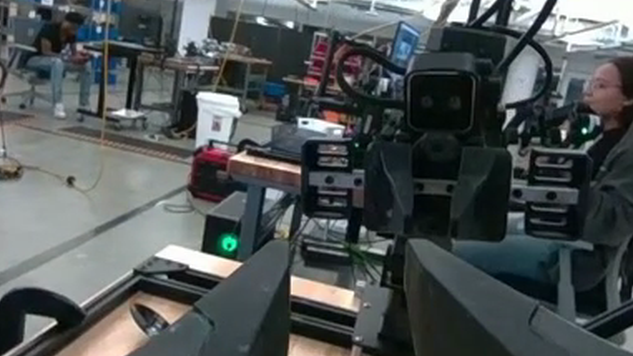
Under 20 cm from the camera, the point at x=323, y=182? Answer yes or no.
No
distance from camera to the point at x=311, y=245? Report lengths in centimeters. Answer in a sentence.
In this image, the depth of the point at x=311, y=245 is roughly 276.0 cm.
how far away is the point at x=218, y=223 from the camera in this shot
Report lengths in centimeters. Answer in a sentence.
The camera is separated from the point at x=218, y=223 by 231.7 cm.
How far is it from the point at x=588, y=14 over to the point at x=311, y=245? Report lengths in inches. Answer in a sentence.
The real-world distance between the point at x=588, y=14 and the point at x=311, y=245 is approximately 143.6 in.
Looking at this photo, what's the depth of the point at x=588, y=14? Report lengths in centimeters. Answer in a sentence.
From where the picture was taken, the point at x=588, y=14 is about 478.7 cm away.
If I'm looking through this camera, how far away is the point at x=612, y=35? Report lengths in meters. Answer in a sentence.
Seen from the camera, the point at x=612, y=35 lies at a depth of 4.820 m.
